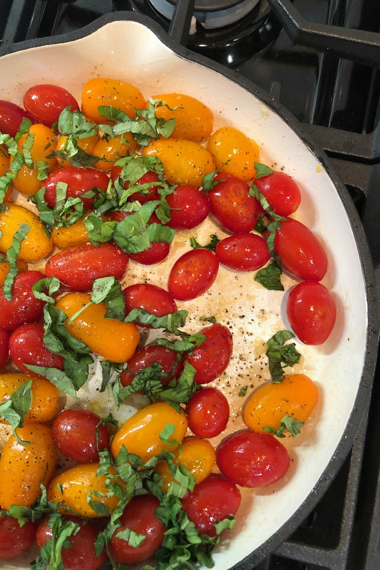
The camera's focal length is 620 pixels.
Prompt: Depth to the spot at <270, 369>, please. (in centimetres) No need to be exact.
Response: 27 centimeters

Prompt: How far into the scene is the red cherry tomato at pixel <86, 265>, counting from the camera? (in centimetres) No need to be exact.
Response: 26 centimeters

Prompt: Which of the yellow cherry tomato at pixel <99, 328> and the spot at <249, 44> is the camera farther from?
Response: the spot at <249, 44>

